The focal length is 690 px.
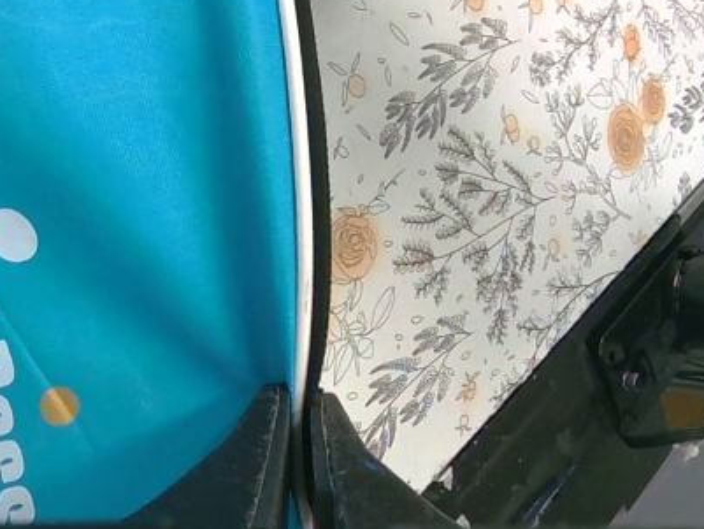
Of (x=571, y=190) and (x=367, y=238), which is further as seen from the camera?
(x=571, y=190)

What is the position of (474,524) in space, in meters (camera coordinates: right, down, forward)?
(0.060, 0.126, 0.328)

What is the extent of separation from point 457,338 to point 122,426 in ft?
0.666

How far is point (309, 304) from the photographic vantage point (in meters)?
0.133

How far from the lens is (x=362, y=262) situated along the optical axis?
0.284 meters

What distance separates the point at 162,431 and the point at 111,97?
6.9 cm

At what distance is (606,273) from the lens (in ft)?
1.323

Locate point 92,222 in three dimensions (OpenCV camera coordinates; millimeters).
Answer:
(-52, -8, 135)

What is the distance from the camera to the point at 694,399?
1.547 ft

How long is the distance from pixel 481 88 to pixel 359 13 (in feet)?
0.257

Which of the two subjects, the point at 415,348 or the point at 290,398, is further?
the point at 415,348

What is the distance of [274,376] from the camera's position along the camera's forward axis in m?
0.136

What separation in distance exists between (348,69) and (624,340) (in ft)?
0.770

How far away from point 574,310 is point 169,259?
29.4 cm

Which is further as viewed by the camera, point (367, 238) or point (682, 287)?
point (682, 287)

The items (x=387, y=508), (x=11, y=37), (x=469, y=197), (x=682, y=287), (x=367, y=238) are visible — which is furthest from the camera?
(x=682, y=287)

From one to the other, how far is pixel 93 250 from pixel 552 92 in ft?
0.966

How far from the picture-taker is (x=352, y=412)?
279 mm

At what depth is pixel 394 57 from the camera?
0.299 metres

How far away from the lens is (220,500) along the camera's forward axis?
84mm

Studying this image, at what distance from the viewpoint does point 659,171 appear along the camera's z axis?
444 mm

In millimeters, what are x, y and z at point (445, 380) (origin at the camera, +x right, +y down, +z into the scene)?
(42, 53, 315)

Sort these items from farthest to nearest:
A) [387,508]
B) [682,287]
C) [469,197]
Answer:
[682,287], [469,197], [387,508]
